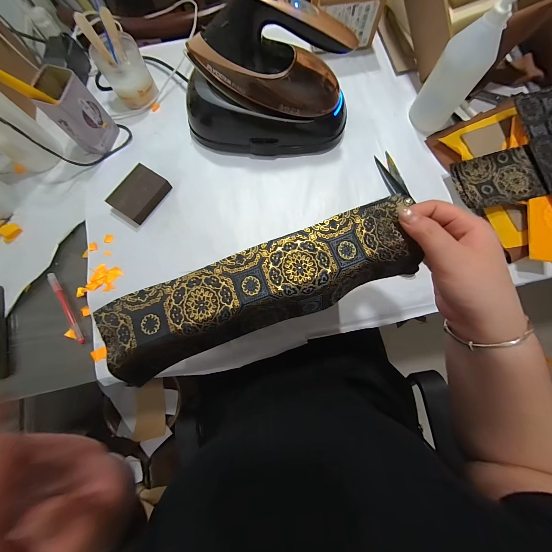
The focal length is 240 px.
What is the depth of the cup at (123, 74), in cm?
47.7
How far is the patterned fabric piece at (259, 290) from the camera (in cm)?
23.2
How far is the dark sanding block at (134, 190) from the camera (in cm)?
45.4
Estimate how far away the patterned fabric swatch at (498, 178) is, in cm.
42.4
